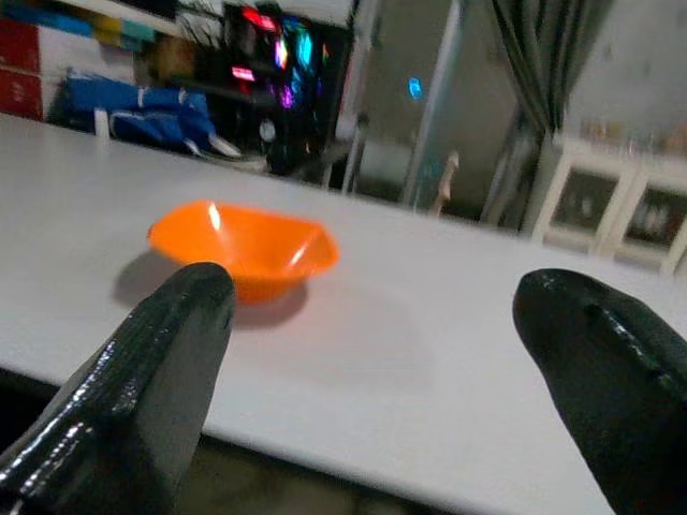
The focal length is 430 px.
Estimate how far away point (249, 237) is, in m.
0.481
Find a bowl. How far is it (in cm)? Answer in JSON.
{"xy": [240, 247], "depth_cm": 47.4}
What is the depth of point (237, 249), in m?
0.472
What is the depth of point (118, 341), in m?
0.066
